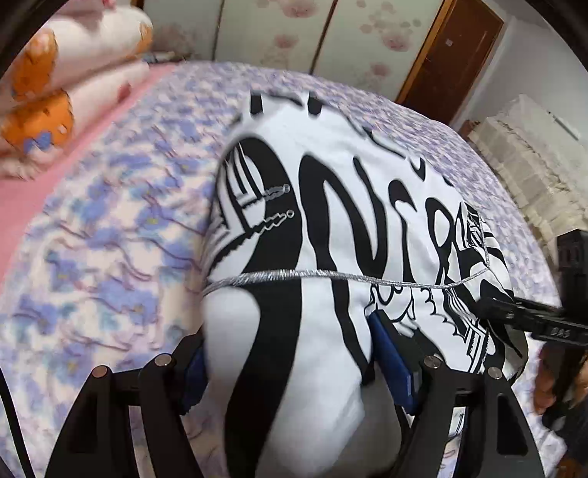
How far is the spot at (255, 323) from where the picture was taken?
7.4 cm.

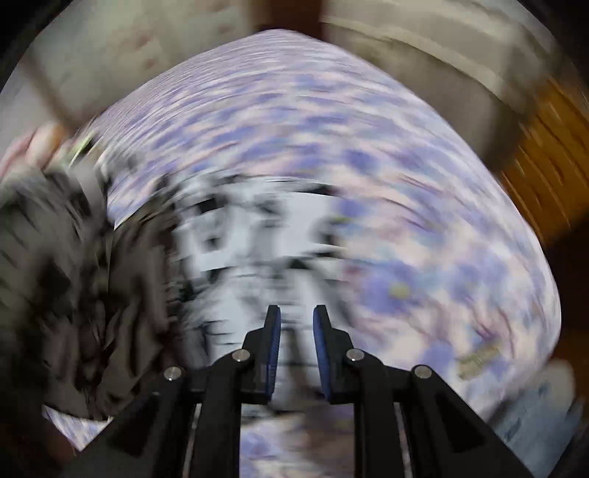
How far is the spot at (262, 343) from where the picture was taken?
8.5 cm.

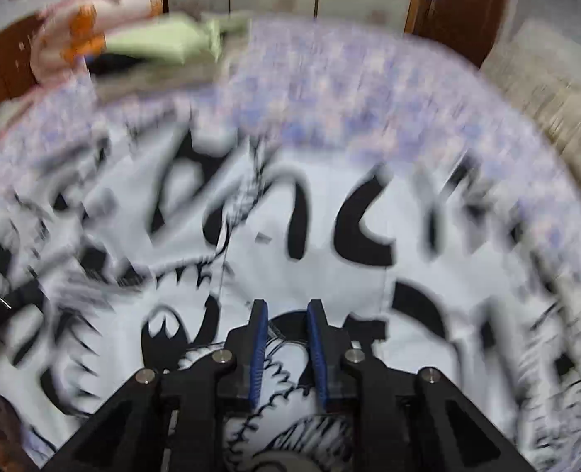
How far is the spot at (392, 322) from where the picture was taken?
9.7 cm.

